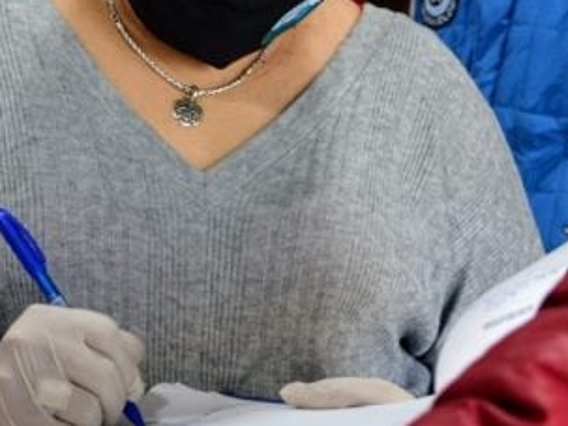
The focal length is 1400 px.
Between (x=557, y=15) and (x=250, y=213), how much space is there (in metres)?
1.45

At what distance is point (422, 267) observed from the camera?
157 cm

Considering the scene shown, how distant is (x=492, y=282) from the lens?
1621mm

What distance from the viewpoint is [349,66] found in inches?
64.3

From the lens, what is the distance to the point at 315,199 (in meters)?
1.53

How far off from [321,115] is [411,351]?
0.94 feet

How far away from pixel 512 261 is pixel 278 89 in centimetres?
34

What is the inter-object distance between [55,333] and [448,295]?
489 mm

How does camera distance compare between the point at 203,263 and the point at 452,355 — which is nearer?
the point at 452,355

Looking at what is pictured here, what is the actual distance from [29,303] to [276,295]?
0.86 feet

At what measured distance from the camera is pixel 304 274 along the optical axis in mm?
1524

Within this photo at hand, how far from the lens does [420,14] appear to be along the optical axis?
3195 mm

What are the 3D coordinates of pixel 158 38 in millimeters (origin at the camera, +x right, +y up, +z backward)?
(-146, 203, -1627)

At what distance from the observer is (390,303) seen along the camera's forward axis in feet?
5.01

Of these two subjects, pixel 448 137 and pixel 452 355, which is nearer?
pixel 452 355

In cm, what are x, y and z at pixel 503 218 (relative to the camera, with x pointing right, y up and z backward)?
(26, -1, -166)

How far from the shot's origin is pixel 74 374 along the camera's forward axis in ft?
4.22

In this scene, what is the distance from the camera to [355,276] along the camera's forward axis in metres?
1.52

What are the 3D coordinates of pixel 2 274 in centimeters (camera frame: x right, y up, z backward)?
(-30, -6, -149)

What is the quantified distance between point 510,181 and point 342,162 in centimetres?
26
